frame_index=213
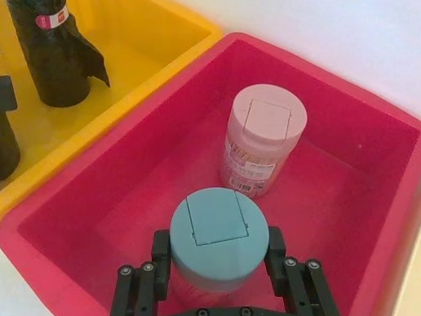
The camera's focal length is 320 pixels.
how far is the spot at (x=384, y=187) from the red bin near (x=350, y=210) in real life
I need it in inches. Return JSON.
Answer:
{"answer_in": 1.7}
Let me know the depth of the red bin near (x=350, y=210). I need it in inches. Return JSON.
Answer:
{"answer_in": 10.5}
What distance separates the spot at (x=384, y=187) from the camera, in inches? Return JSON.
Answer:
{"answer_in": 9.1}
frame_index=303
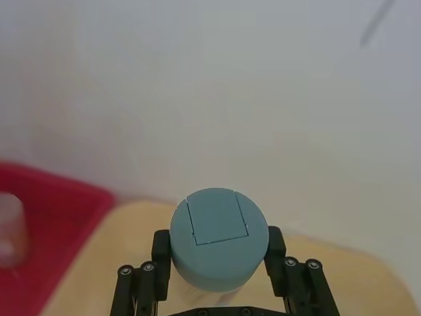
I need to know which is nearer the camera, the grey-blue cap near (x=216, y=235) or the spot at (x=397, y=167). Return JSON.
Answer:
{"answer": "grey-blue cap near (x=216, y=235)"}
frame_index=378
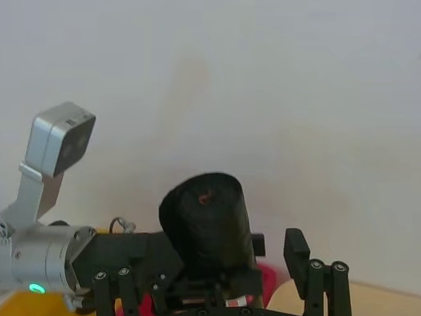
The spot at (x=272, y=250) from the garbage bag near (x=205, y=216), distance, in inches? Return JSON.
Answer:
{"answer_in": 10.9}
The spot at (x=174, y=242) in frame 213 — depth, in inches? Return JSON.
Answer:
{"answer_in": 6.0}
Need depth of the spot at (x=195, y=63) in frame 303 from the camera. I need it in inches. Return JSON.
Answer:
{"answer_in": 12.2}
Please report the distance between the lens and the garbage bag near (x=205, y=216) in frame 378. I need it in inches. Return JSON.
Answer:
{"answer_in": 7.9}
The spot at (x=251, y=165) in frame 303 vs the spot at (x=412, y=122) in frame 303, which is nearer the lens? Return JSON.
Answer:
{"answer": "spot at (x=412, y=122) in frame 303"}
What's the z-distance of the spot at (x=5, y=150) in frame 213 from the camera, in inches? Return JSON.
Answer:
{"answer_in": 9.0}
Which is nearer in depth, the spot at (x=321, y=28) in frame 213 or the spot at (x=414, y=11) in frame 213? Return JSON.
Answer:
{"answer": "spot at (x=414, y=11) in frame 213"}
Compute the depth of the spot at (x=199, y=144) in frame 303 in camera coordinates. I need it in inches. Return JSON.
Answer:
{"answer_in": 14.1}
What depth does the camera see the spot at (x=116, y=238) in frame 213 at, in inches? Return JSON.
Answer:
{"answer_in": 9.2}
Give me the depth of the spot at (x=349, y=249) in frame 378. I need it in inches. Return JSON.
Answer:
{"answer_in": 15.1}
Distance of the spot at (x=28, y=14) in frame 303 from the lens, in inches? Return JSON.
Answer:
{"answer_in": 12.5}
